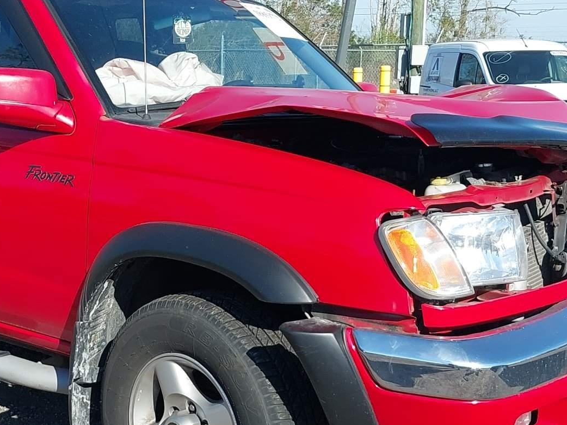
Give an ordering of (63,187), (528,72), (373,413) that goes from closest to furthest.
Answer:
(373,413), (63,187), (528,72)

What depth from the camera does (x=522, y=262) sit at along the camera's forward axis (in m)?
3.38

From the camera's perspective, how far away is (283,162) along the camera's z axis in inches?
126

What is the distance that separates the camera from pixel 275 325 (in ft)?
10.7

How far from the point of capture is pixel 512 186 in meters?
3.44

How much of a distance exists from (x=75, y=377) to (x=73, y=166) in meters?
0.75

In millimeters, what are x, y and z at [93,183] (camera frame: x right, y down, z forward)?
(-668, -102, 3633)

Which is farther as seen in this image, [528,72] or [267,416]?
[528,72]

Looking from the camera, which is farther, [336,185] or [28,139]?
[28,139]

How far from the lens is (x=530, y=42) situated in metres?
16.3

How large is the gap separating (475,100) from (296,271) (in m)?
1.20

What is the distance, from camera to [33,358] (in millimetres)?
4495

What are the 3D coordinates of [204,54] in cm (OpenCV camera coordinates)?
(-33, -65, 432)

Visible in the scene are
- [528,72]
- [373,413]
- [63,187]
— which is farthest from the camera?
[528,72]

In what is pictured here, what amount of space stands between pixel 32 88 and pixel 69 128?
19 centimetres

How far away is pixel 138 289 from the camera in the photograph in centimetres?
376

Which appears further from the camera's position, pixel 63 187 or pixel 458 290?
pixel 63 187

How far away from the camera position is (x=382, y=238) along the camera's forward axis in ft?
9.82

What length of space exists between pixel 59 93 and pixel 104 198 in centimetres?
49

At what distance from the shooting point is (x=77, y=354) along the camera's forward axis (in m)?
3.61

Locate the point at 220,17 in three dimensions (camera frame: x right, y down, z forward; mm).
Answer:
(-280, -853, 4617)

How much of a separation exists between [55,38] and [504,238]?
5.98 feet

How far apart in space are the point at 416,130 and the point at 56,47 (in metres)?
1.59
